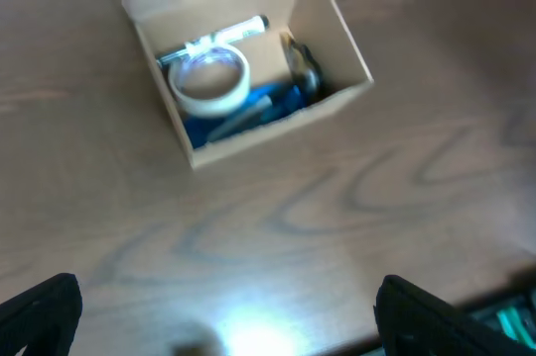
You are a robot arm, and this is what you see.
Measure the gap from the fingertips to the container at (x=277, y=124).
a. 25.1 centimetres
b. 52.1 centimetres
c. 107.9 centimetres
d. 223.8 centimetres
a
